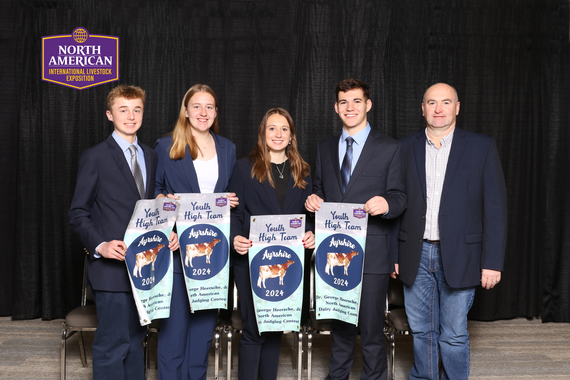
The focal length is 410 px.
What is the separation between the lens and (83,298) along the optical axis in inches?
115

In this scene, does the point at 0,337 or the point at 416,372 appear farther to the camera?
the point at 0,337

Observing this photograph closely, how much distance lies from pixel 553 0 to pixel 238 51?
3.00 metres

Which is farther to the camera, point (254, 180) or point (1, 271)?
point (1, 271)

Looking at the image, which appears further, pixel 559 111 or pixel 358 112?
pixel 559 111

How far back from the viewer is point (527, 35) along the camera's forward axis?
386 cm

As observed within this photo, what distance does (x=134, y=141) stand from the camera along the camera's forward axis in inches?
89.8

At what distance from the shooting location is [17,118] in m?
3.89

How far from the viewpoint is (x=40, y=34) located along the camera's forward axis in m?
3.77

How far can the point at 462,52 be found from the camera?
383 cm

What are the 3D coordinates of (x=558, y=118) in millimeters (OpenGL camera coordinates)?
(2660, 693, -3953)

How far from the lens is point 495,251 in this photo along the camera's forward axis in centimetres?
235

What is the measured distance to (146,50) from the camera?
3.75 metres

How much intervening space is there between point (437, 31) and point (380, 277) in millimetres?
2555

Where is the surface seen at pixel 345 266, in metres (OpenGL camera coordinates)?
(0.34, -0.43, -2.26)

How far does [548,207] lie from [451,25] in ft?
6.52

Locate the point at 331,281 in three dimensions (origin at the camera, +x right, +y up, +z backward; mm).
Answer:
(259, -515, -2285)

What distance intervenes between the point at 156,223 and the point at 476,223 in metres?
1.82

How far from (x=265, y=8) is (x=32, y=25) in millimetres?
2162

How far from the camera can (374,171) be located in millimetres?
2369

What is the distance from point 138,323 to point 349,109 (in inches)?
68.3
